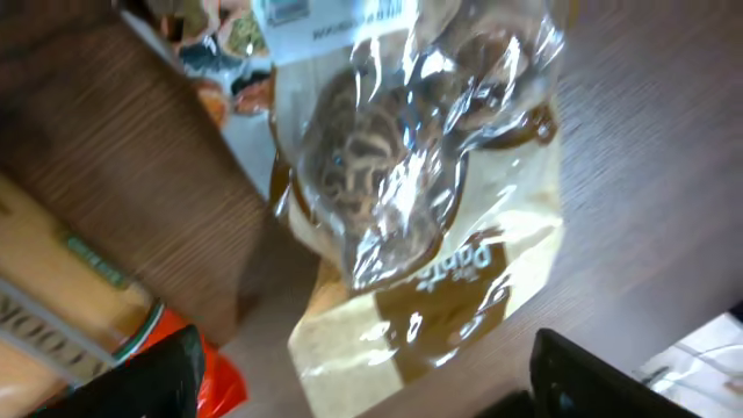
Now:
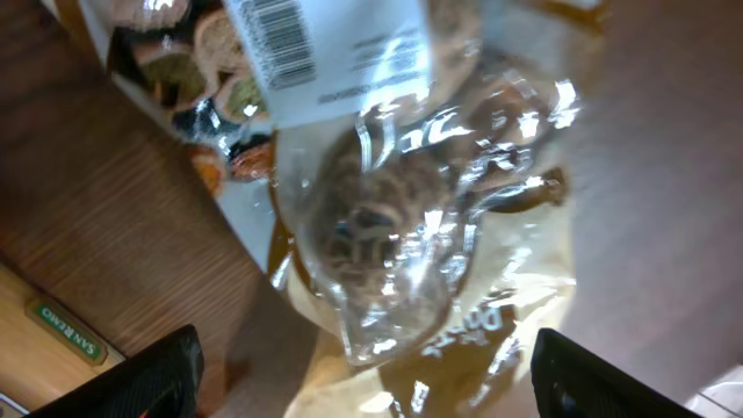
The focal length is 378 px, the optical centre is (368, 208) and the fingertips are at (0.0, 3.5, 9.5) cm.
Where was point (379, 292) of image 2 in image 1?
[372, 219]
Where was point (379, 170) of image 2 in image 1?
[370, 104]
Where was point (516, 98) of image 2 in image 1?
[501, 35]
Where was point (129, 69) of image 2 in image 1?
[136, 4]
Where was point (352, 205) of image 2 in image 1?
[347, 137]
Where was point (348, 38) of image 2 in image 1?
out of view
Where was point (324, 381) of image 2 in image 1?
[325, 307]
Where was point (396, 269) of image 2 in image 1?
[388, 199]
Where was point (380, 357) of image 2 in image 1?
[375, 283]
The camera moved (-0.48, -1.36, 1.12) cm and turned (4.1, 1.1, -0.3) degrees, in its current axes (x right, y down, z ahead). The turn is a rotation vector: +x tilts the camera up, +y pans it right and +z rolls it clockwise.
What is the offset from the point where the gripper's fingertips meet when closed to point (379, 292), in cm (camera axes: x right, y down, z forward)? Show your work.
In image 1: (372, 219)
Lens distortion: small
Without the rotation = (372, 219) rotated by (-4.1, -1.1, 0.3) degrees = (365, 246)
Disparity in y = 246 - 292 = -46 px
Pixels from centre = 246 - 208 = 38 px
Depth = (focal length * move down - pixels from centre * move ahead) / disparity = (378 * (-1.36) - 38 * 1.12) / (-46) = (-514.08 - 42.56) / (-46) = -556.64 / (-46) = 12.1 cm
Right of the camera = (x - centre x) * depth / focal length = (379 - 368) * 12.1 / 378 = 0.4 cm
Down from the camera = (y - centre y) * depth / focal length = (292 - 208) * 12.1 / 378 = 2.7 cm
Offset = (right, down, depth) - fingertips = (0.4, 2.7, 12.1) - (0.0, 3.5, 9.5) = (0.4, -0.8, 2.6) cm
Is that point where the fingertips would close? no
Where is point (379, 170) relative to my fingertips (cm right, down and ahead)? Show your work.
In image 1: (370, 104)
Lens distortion: small
Without the rotation = (370, 104) rotated by (-4.1, -1.1, 0.3) degrees = (363, 133)
Disparity in y = 133 - 170 = -37 px
Pixels from centre = 133 - 208 = -75 px
Depth = (focal length * move down - pixels from centre * move ahead) / disparity = (378 * (-1.36) - (-75) * 1.12) / (-37) = (-514.08 - (-84)) / (-37) = -430.08 / (-37) = 11.6 cm
Right of the camera = (x - centre x) * depth / focal length = (379 - 368) * 11.6 / 378 = 0.3 cm
Down from the camera = (y - centre y) * depth / focal length = (170 - 208) * 11.6 / 378 = -1.2 cm
Offset = (right, down, depth) - fingertips = (0.3, -1.2, 11.6) - (0.0, 3.5, 9.5) = (0.3, -4.7, 2.1) cm
Is that point where the fingertips would close? no
